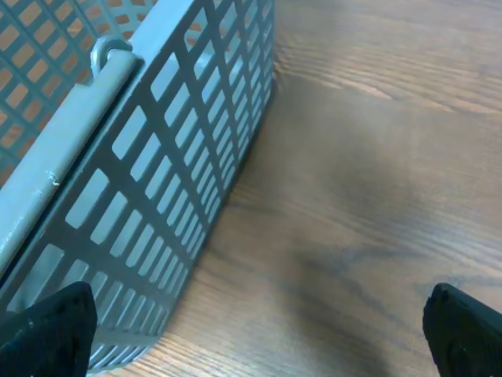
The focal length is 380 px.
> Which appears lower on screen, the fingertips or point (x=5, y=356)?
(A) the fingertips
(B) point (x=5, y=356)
(B) point (x=5, y=356)
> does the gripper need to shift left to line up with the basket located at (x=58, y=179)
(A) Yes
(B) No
(A) Yes
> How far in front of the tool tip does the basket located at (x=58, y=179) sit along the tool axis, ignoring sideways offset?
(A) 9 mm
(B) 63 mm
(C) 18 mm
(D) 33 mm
(D) 33 mm
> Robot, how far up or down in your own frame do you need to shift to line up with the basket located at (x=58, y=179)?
up by 18 mm
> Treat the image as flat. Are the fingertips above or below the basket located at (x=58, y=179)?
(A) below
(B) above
(A) below
